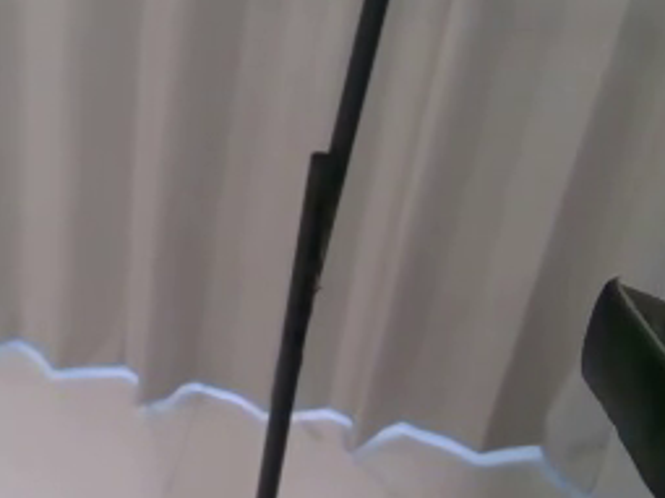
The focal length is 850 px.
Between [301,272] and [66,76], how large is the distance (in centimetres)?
77.0

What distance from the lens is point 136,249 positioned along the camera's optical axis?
5.008 ft

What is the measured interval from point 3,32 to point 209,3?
35.8cm

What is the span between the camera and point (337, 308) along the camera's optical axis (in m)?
1.610

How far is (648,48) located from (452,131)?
297mm

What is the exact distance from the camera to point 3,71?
4.721ft

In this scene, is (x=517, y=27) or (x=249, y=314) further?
(x=249, y=314)

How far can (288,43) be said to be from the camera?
1409 mm

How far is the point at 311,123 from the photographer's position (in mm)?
1452

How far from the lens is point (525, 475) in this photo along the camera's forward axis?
5.517 feet

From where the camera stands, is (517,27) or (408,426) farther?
(408,426)

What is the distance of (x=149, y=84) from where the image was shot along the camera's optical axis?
1.415m

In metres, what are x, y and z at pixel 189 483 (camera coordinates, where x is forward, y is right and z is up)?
(1.464, -0.252, -0.416)

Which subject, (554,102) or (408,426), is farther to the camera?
(408,426)

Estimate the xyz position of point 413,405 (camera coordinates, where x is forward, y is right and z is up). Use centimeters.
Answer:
(169.0, 15.4, -30.8)

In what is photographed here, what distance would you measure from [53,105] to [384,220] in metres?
0.604

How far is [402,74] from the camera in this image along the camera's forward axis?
141.6cm

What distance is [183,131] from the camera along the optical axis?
1.451 metres

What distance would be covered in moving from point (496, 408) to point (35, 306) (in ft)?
3.014

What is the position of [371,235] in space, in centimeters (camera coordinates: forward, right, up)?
(153.8, 6.4, 2.0)

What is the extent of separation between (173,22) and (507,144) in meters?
0.571
